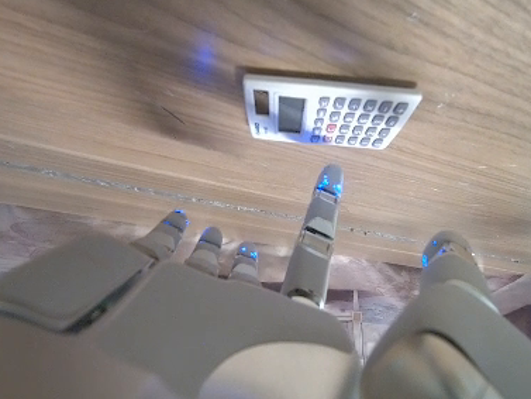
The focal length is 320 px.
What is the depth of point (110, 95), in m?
0.179
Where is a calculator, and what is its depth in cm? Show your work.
Pixel: (303, 110)
Edge pixels: (246, 105), (407, 119)
Size in the image = √((407 − 246)² + (119 − 105)²) = 162 px
Actual size ≈ 8.5 cm
Distance = focal length × actual size ÷ size in the image = 320 × 8.5 ÷ 162 = 16.8 cm
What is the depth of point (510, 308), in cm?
91.3
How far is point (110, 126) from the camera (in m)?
0.217
